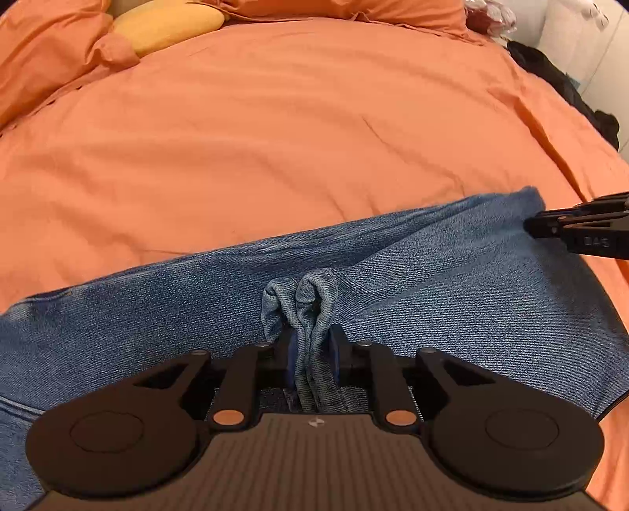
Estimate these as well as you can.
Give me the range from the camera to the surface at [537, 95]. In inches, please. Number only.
14.3

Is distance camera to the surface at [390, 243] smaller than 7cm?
Nope.

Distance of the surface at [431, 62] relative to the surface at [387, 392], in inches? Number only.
17.5

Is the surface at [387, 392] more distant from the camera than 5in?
Nope.

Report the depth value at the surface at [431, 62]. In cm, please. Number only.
33.0

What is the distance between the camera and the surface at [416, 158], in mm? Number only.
220

